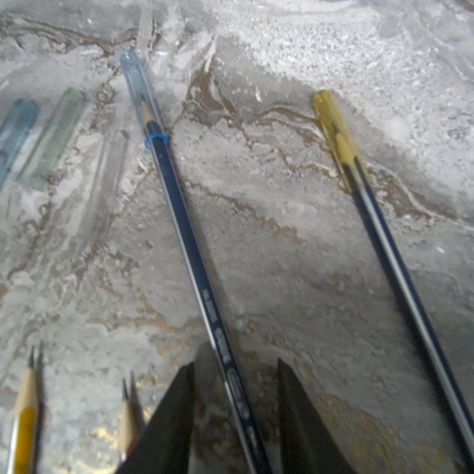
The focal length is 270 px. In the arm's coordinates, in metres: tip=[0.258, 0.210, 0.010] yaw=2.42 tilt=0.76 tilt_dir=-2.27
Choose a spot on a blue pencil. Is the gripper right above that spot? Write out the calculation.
Blue pencil: at (183, 230)
Going straight down, the gripper lands at: (239, 382)
Gap right in the image ≈ -0.023 m
Gap up in the image ≈ 0.054 m
Image right, in the arm's axes = (cos(yaw), sin(yaw)) = (cos(2.42), sin(2.42)) = (-0.751, 0.661)
Image up, in the arm's axes = (-sin(yaw), cos(yaw)) = (-0.661, -0.751)
Move = gap right × image right + gap up × image up = -0.023 × (-0.751, 0.661) + 0.054 × (-0.661, -0.751) = (-0.018, -0.056) m
Target = tip + move = (0.258, 0.210) + (-0.018, -0.056) = (0.240, 0.154) m
Length of the move = √((-0.018)² + (-0.056)²) = 0.059 m
Lined up (within 0.02 m)? 0.059 ≥ 0.02, so no
